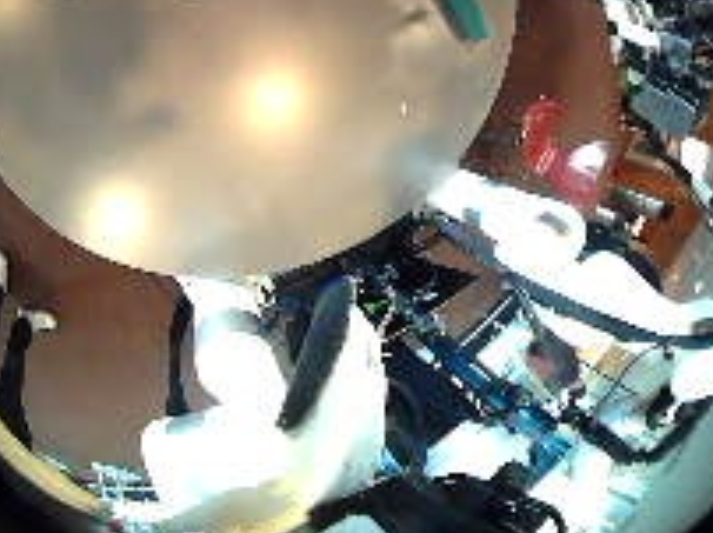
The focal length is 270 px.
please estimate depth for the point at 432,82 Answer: 0.322m
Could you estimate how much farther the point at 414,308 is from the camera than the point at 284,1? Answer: 0.235m
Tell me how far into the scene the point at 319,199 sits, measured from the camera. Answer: 0.351m
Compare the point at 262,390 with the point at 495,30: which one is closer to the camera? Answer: the point at 262,390
